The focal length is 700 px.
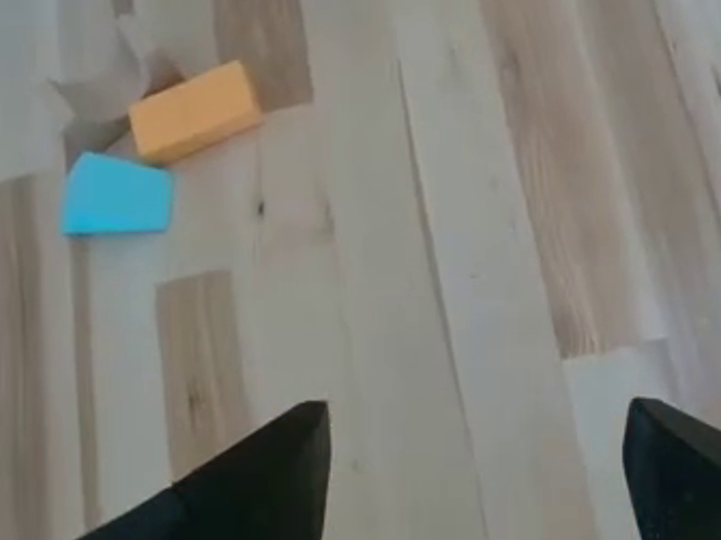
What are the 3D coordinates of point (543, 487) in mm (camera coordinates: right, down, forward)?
(74, 88, 271)

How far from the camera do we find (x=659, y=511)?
87mm

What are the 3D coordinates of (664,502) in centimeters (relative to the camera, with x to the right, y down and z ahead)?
(4.0, 3.1, 8.7)

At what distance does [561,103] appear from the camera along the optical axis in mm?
315

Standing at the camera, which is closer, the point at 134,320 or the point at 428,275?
the point at 428,275

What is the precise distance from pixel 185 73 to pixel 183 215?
3.05 inches

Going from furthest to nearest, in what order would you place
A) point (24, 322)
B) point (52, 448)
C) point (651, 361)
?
point (24, 322), point (52, 448), point (651, 361)

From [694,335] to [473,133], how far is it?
132 mm

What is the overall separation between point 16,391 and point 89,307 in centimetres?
5.2

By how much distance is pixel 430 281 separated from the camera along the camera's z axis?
306mm

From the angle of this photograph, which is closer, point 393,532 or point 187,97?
point 393,532

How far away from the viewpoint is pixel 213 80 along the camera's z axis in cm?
34.5

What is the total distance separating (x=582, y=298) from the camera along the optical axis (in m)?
0.29

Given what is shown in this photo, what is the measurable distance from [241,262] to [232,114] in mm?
70

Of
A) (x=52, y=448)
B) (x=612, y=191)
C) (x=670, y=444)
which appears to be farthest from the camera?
(x=52, y=448)

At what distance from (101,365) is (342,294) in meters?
0.12

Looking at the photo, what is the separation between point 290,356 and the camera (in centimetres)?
31.2

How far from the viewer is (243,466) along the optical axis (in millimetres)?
80

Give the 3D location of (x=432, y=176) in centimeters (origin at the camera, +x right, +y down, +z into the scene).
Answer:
(3.4, -4.2, 32.0)

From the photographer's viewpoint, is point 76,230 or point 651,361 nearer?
point 651,361

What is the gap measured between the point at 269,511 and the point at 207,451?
24.7 cm

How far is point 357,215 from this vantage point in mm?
324

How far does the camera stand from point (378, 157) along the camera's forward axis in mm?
329
